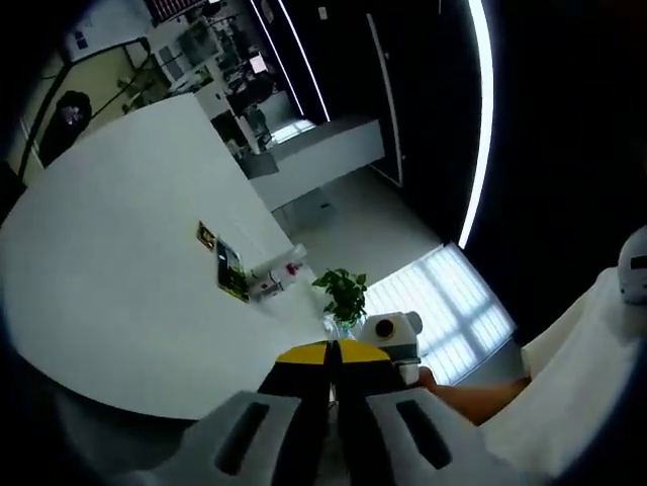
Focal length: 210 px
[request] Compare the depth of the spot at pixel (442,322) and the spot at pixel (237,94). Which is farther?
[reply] spot at pixel (442,322)
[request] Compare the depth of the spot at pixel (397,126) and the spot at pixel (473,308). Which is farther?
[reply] spot at pixel (397,126)
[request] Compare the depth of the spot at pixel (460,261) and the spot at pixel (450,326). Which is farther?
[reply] spot at pixel (460,261)
